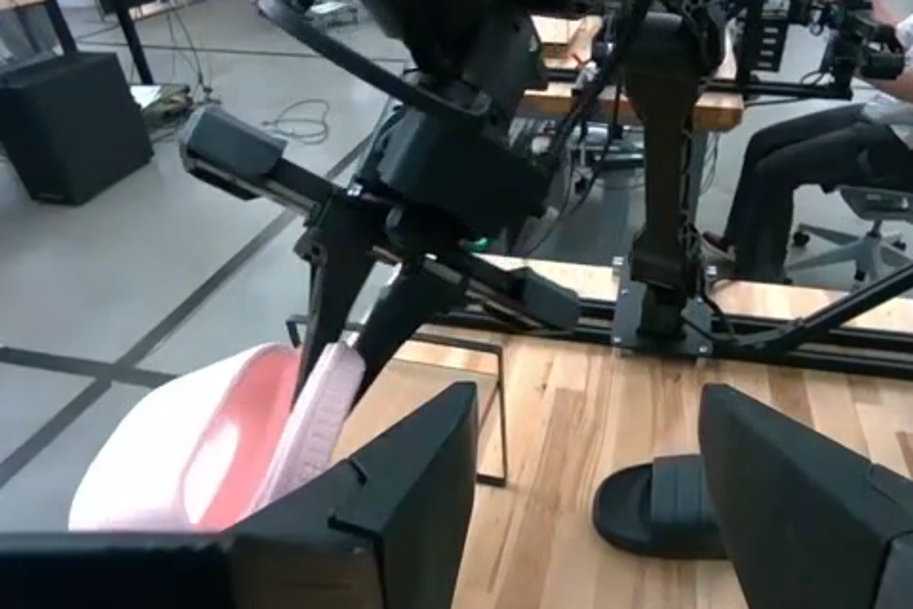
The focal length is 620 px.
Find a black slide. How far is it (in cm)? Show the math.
Position in the image: (657, 522)
Opposite edges: (660, 459), (660, 556)
Size in pixels = 556 - 459 = 97 px
Real size ≈ 8.9 cm
Depth = focal length * real size / size in pixels = 620 * 8.9 / 97 = 56.9 cm
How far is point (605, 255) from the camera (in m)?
2.42
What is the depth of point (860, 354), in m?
0.79
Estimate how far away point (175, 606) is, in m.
0.04
